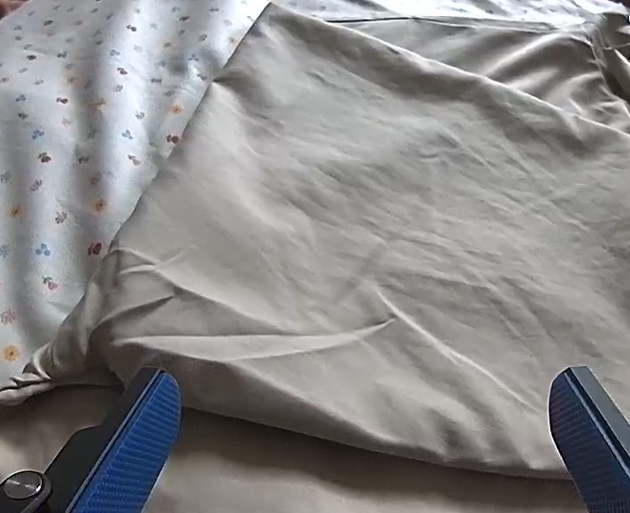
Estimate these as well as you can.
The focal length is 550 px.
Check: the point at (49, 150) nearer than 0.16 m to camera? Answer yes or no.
no

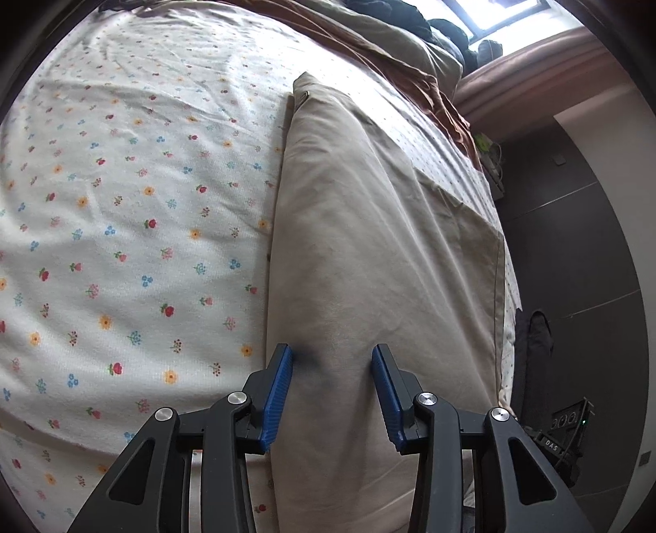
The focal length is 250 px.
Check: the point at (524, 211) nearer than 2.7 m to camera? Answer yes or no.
yes

